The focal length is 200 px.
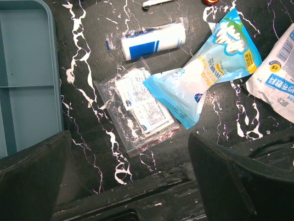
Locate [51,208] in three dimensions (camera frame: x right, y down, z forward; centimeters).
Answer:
(-5.6, 5.7, 11.1)

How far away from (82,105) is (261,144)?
29.1cm

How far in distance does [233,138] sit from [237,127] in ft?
0.06

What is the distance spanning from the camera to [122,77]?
0.28 meters

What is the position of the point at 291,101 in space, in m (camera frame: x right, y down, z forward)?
(0.212, -0.014, 0.307)

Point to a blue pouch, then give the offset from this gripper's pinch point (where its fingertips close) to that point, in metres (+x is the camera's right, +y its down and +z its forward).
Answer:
(207, 74), offset (0.093, -0.067, 0.120)

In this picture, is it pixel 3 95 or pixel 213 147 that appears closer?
pixel 213 147

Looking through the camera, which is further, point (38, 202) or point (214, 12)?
point (214, 12)

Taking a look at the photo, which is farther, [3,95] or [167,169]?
[167,169]

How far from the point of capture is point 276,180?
6.4 cm

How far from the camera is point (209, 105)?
31.1 cm

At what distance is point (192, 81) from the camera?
0.861ft

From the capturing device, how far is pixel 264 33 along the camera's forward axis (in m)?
0.31

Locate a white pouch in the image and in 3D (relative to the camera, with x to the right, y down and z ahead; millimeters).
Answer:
(291, 76), at (210, -50, 302)

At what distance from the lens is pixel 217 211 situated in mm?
104

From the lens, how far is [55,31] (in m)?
0.26

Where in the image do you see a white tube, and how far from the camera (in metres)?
(154, 41), 0.257 metres

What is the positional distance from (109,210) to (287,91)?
327mm

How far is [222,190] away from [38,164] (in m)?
0.09

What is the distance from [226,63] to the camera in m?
0.28
